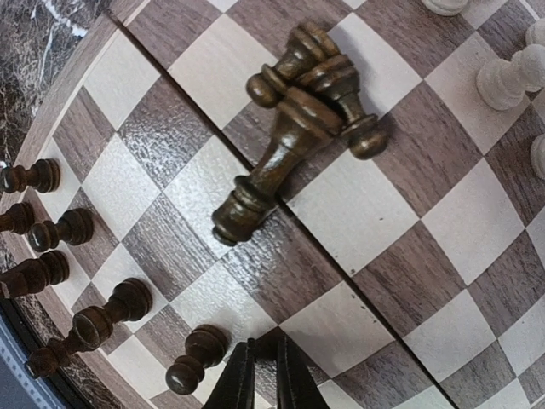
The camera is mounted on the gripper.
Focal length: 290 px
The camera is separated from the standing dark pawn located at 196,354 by 3 inches.
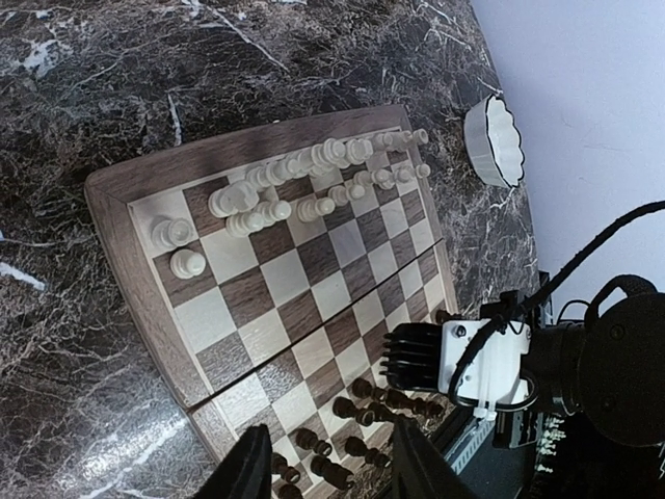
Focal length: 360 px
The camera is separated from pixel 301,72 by 11 inches.
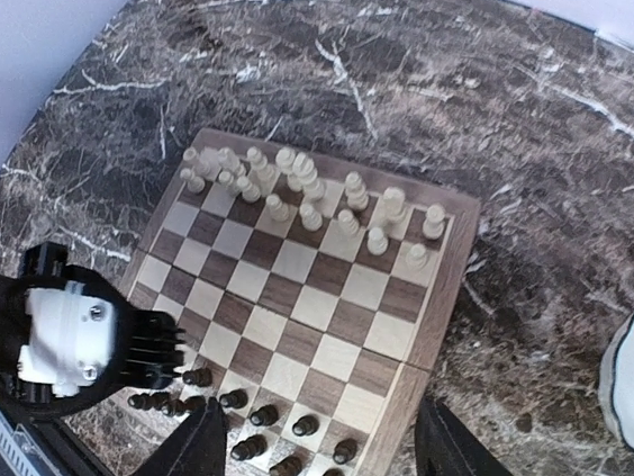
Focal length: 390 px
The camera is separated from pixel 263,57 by 17 inches.
